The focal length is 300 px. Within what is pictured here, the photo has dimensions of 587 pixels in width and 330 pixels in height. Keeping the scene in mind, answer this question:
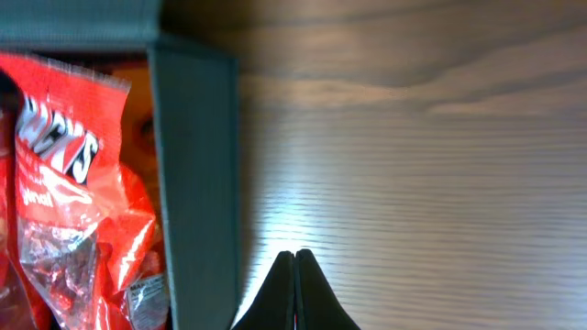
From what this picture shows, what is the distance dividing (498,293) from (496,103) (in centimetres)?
12.2

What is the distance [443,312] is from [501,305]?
0.04m

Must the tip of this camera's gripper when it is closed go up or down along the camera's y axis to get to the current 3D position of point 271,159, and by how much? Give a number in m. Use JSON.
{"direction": "up", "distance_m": 0.037}

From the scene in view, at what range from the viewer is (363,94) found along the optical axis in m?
0.17

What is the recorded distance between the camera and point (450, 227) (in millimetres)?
183

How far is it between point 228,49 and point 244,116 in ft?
0.13

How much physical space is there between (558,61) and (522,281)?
13.1 cm

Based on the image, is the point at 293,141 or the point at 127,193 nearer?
the point at 127,193

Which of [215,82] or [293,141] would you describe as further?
[293,141]

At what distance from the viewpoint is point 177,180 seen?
134 mm

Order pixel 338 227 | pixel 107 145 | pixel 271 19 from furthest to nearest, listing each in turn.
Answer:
pixel 338 227
pixel 271 19
pixel 107 145

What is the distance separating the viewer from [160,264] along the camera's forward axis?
0.18 metres

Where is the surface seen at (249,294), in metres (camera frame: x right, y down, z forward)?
(-0.030, 0.096, 0.218)

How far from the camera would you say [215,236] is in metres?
0.17

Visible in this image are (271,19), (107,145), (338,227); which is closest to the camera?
(107,145)

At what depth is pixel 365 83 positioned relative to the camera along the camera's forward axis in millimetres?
169

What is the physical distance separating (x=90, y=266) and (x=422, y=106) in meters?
0.21

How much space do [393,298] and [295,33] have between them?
18.2 cm

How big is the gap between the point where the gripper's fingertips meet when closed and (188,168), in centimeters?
7.5

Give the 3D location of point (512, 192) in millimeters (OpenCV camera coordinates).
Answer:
(129, 17, 172)

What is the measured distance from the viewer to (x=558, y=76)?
0.506 ft

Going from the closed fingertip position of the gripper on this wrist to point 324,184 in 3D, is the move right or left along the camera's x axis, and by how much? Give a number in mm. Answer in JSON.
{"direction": "right", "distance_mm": 21}

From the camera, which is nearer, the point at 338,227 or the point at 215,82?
the point at 215,82

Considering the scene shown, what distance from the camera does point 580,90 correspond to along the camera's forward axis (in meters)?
0.15

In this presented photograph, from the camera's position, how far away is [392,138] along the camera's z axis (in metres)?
0.17

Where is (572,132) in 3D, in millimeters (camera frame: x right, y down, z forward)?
(153, -17, 160)

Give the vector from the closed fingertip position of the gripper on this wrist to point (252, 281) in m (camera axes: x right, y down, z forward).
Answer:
(-0.027, 0.051, 0.120)
